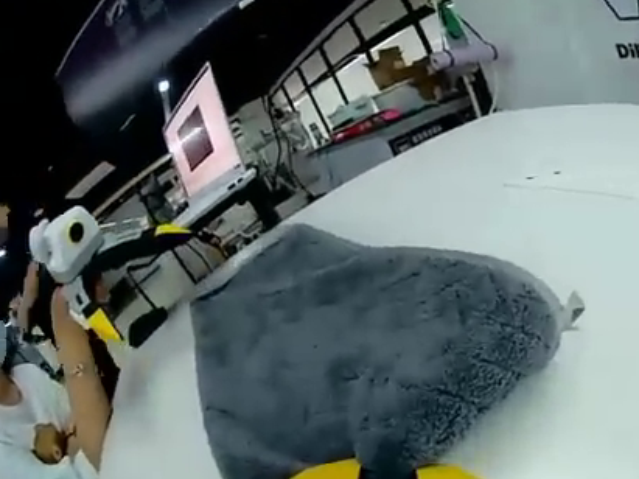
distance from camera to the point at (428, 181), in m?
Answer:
~0.480 meters
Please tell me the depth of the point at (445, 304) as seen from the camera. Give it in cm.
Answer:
~13.3 centimeters
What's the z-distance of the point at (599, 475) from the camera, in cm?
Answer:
~6.2 centimeters
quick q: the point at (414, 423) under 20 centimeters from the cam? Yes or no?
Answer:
yes
